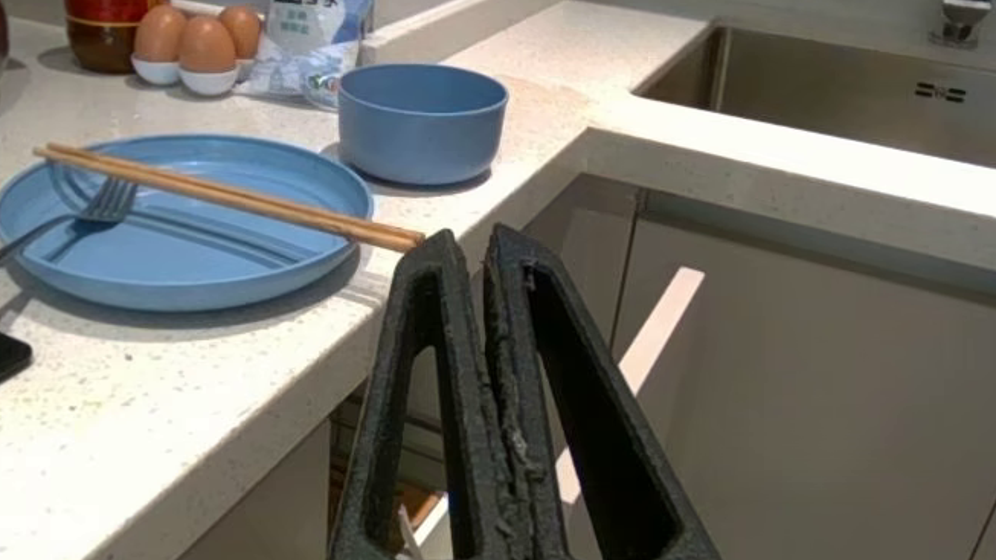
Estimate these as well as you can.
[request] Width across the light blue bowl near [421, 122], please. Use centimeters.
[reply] 10.6 cm
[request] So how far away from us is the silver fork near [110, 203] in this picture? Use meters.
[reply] 0.574 m
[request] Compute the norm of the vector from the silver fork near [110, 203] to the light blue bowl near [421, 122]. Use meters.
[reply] 0.194 m
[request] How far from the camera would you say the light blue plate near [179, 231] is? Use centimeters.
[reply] 56.0 cm
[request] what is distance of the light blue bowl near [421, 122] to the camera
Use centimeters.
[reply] 61.7 cm
